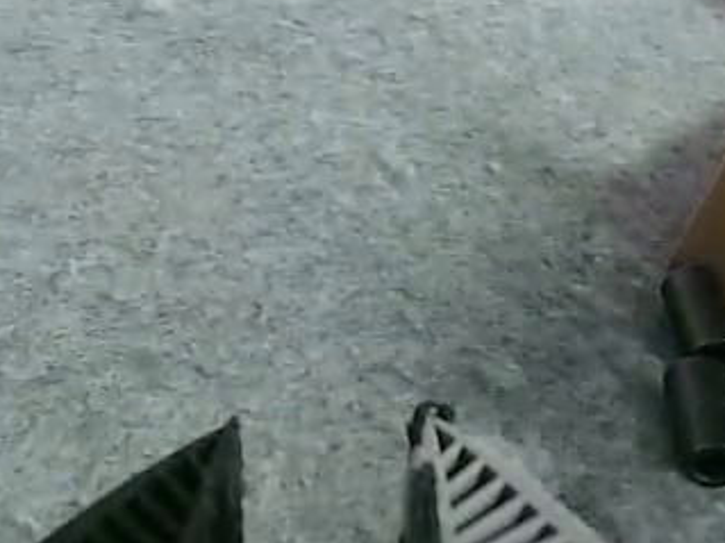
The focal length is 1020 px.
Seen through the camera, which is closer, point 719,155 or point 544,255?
point 544,255

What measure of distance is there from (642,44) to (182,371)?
1.018 ft

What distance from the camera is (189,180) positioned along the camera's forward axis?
326 mm

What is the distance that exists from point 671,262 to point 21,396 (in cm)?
21.6

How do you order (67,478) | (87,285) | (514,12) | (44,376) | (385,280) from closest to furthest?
(67,478)
(44,376)
(87,285)
(385,280)
(514,12)

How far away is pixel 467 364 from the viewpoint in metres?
0.291

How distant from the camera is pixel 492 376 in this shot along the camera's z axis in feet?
0.954

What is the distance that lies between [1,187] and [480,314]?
14.9 cm

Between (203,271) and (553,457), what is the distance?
0.110 metres

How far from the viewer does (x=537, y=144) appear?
393 millimetres

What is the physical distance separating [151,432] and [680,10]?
0.386m

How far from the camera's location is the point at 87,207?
0.305 metres

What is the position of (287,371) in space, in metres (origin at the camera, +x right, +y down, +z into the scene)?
(-0.020, 0.027, 0.273)

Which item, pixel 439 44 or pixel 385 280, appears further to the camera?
pixel 439 44

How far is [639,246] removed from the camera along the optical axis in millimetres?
357

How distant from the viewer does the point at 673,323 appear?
321 millimetres

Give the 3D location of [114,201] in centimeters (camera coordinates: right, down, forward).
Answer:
(-7.6, -2.2, 31.0)

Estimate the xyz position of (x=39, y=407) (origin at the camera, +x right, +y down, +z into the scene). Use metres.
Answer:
(-0.078, 0.033, 0.243)

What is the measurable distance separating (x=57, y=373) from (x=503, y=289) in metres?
0.140

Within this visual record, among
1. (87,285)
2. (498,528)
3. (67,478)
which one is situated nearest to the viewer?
(498,528)

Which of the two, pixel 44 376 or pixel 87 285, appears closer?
pixel 44 376

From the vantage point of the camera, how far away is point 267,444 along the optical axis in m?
0.252

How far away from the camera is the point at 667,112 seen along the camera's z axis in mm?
437
